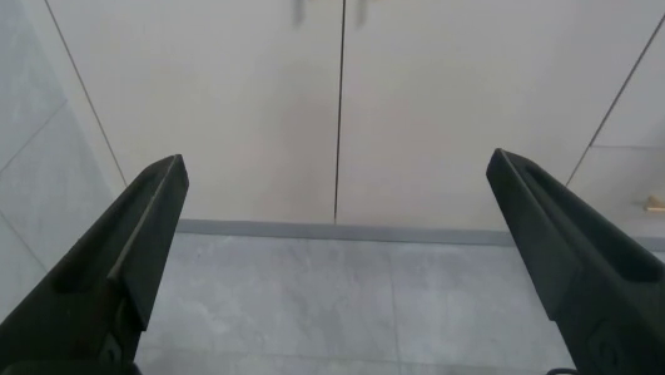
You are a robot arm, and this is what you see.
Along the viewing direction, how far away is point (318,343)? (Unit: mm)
Roughly 812 mm.

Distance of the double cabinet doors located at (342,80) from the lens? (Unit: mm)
Roughly 623 mm.

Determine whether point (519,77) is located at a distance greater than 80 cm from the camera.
No.

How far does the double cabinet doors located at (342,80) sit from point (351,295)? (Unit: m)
Roughly 0.474 m.

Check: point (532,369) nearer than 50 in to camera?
Yes.

